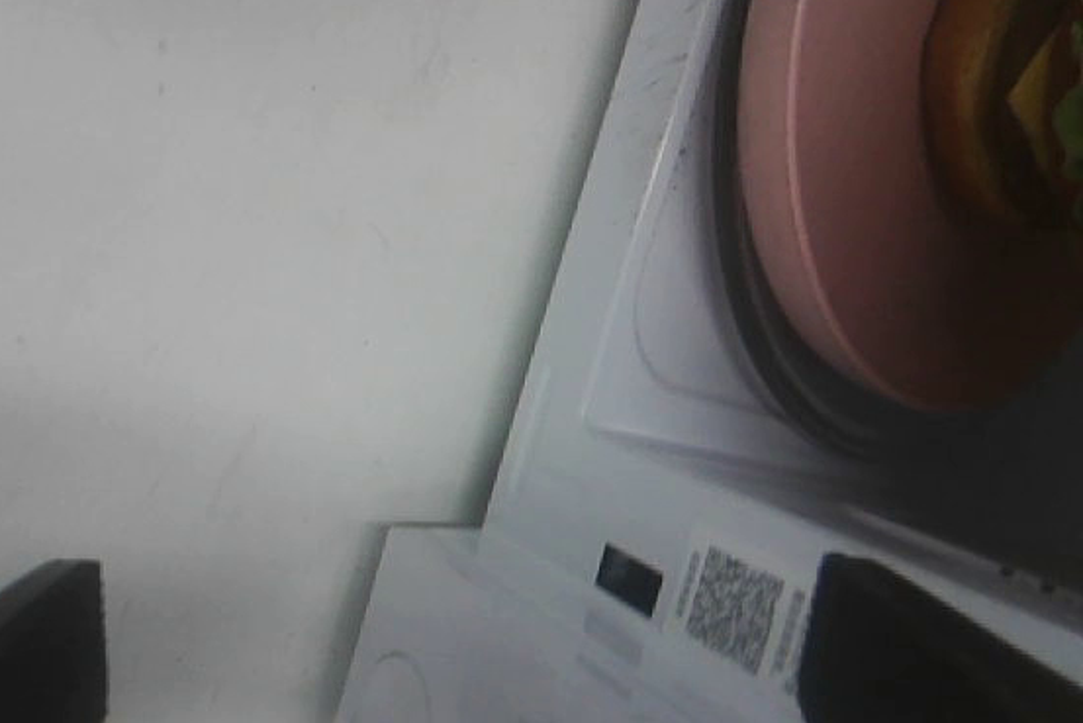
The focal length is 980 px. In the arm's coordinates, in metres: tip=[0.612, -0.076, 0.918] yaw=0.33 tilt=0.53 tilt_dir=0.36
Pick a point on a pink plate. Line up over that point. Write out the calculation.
Pink plate: pixel (941, 320)
Going straight down, the gripper lands at: (118, 305)
Offset right in the image ≈ 0.237 m
Offset up in the image ≈ -0.018 m
Image right, in the arm's axes = (cos(yaw), sin(yaw)) = (cos(0.33), sin(0.33)) = (0.946, 0.324)
Image up, in the arm's axes = (-sin(yaw), cos(yaw)) = (-0.324, 0.946)
Move = offset right × image right + offset up × image up = 0.237 × (0.946, 0.324) + (-0.018) × (-0.324, 0.946) = (0.230, 0.060) m
New position = tip + move = (0.612, -0.076) + (0.230, 0.060) = (0.842, -0.016) m
Distance to move = √(0.230² + 0.060²) = 0.238 m
Lined up to begin with (within 0.02 m)? 0.238 ≥ 0.02, so no
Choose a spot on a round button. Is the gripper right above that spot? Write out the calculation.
Round button: pixel (392, 712)
Going straight down, the gripper lands at: (118, 305)
Offset right in the image ≈ 0.052 m
Offset up in the image ≈ -0.112 m
Image right, in the arm's axes = (cos(yaw), sin(yaw)) = (cos(0.33), sin(0.33)) = (0.946, 0.324)
Image up, in the arm's axes = (-sin(yaw), cos(yaw)) = (-0.324, 0.946)
Move = offset right × image right + offset up × image up = 0.052 × (0.946, 0.324) + (-0.112) × (-0.324, 0.946) = (0.085, -0.089) m
New position = tip + move = (0.612, -0.076) + (0.085, -0.089) = (0.697, -0.165) m
Distance to move = √(0.085² + (-0.089)²) = 0.123 m
Lined up (within 0.02 m)? 0.123 ≥ 0.02, so no
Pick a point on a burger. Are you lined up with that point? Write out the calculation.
Burger: pixel (1001, 59)
Going straight down, the gripper lands at: (118, 305)
Offset right in the image ≈ 0.235 m
Offset up in the image ≈ 0.062 m
Image right, in the arm's axes = (cos(yaw), sin(yaw)) = (cos(0.33), sin(0.33)) = (0.946, 0.324)
Image up, in the arm's axes = (-sin(yaw), cos(yaw)) = (-0.324, 0.946)
Move = offset right × image right + offset up × image up = 0.235 × (0.946, 0.324) + 0.062 × (-0.324, 0.946) = (0.202, 0.135) m
New position = tip + move = (0.612, -0.076) + (0.202, 0.135) = (0.814, 0.059) m
Distance to move = √(0.202² + 0.135²) = 0.243 m
Lined up (within 0.02 m)? 0.243 ≥ 0.02, so no
